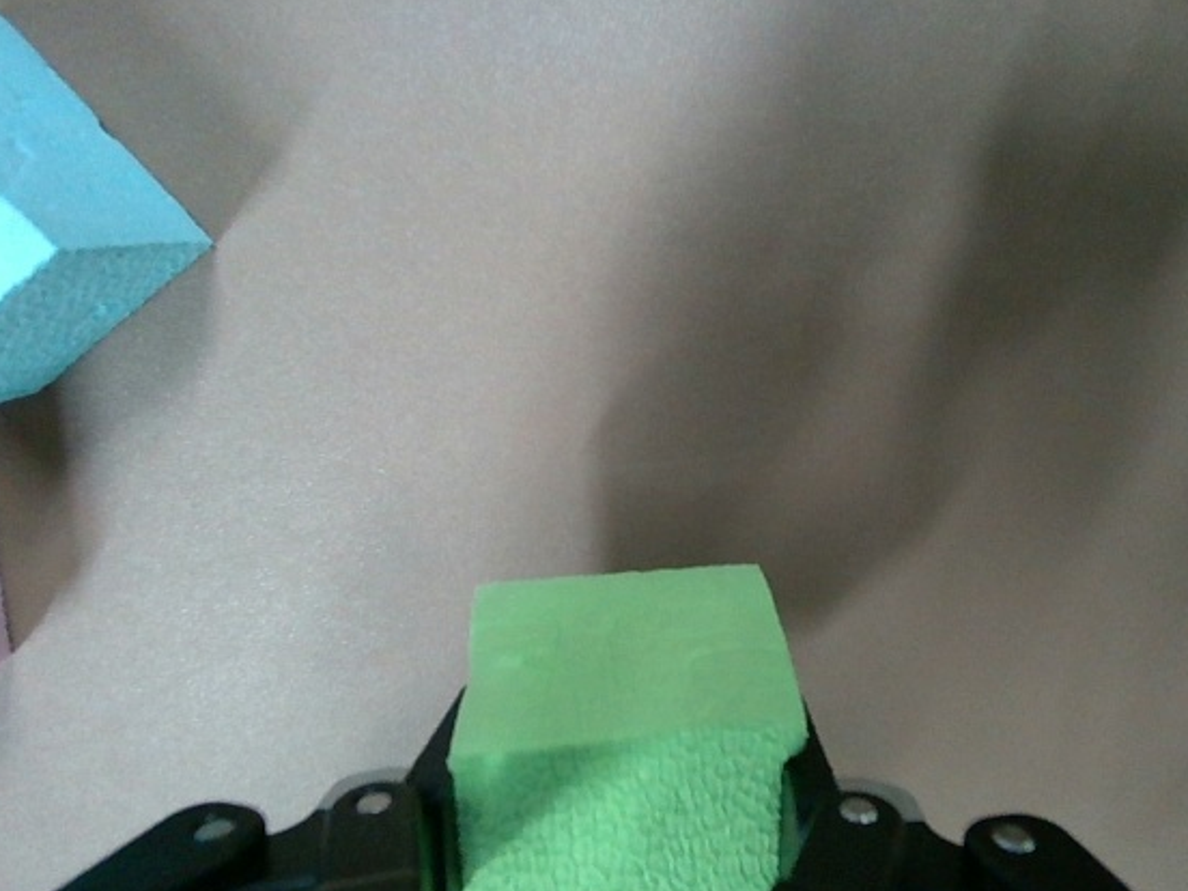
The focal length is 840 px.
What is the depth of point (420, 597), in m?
0.223
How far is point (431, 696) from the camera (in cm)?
23.1
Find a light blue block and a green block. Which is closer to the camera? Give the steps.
Light blue block: pixel (91, 235), depth ≈ 15.2 cm
Green block: pixel (631, 724), depth ≈ 13.1 cm
Compare the depths: 13.1 < 15.2
Closer: green block
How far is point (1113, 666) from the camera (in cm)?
24.8
